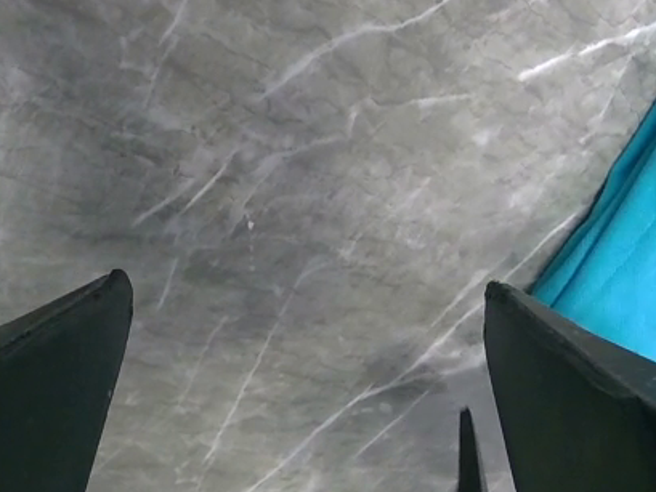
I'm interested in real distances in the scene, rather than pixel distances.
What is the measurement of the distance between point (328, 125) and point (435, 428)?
173 mm

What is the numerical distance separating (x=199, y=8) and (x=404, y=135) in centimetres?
8.6

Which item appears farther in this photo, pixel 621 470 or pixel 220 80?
pixel 220 80

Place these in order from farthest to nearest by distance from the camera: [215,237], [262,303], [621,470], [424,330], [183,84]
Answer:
1. [424,330]
2. [262,303]
3. [215,237]
4. [183,84]
5. [621,470]

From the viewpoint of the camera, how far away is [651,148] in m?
0.27

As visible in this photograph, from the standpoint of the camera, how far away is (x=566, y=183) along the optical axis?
27.0 centimetres

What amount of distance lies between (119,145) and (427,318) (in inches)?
5.92

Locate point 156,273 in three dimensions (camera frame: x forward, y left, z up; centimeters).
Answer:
(21.3, 5.8, -0.9)

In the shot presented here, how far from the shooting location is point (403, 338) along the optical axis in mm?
275

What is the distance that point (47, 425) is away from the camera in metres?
0.11

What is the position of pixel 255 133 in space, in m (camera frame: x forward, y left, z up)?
(0.204, 0.023, 0.037)

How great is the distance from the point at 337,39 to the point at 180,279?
3.81 inches

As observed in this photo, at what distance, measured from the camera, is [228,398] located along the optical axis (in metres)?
0.25

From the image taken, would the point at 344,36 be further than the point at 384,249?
No

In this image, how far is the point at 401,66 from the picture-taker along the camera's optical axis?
21.3 centimetres

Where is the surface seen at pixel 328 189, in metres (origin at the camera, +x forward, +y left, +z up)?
(0.225, 0.000, 0.020)

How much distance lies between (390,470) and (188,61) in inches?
8.75

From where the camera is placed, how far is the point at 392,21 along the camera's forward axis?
8.03 inches

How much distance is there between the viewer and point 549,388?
0.347 feet

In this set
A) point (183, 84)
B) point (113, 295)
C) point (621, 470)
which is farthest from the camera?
point (183, 84)

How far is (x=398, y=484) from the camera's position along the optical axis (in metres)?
0.32

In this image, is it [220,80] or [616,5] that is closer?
[220,80]

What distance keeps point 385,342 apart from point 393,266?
38mm
